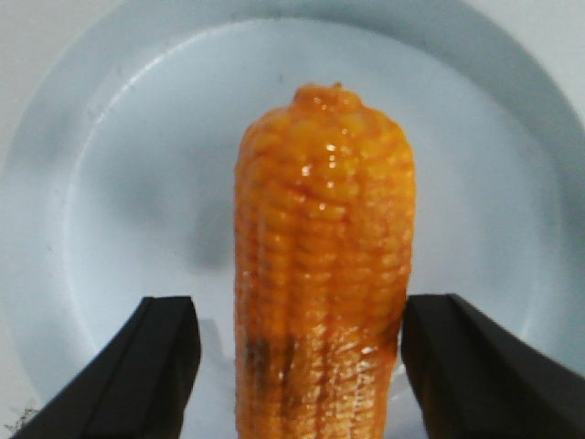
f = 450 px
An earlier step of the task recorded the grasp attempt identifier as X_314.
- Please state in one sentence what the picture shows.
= The picture shows a glossy orange corn cob over a pale round plate, with a dark gripper finger on either side of it.
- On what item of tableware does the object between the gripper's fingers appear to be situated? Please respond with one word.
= Plate
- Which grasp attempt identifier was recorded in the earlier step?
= The recorded grasp attempt identifier was X_314.
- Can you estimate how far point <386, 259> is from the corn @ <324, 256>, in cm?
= 1.4
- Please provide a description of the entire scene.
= An orange corn cob with a glossy, bumpy surface is seen from above against a pale, round plate. Two dark gripper fingers extend from the bottom of the view, one on each side of the cob. A light-coloured surface is visible around the plate.
